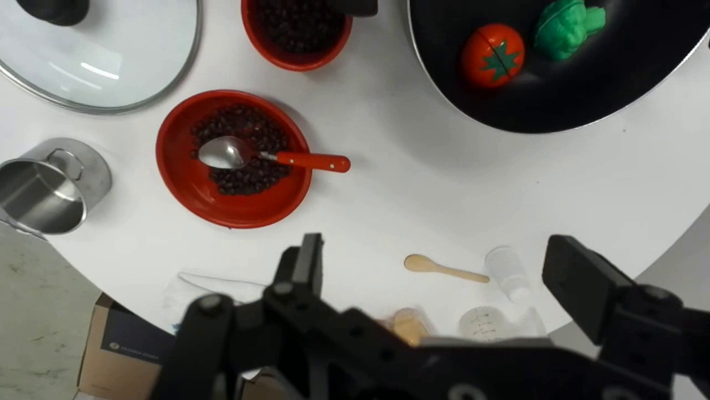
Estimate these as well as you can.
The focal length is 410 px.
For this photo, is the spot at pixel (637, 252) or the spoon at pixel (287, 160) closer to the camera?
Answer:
Pretty sure it's the spoon at pixel (287, 160).
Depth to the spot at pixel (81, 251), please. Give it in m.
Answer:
Approximately 0.558 m.
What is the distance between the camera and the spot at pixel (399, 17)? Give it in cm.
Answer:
It's about 40.8 cm away.
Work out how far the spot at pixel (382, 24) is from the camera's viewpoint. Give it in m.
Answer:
Roughly 0.412 m.
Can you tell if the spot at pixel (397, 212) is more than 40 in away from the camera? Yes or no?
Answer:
No.
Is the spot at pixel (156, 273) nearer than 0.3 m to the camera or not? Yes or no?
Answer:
No.
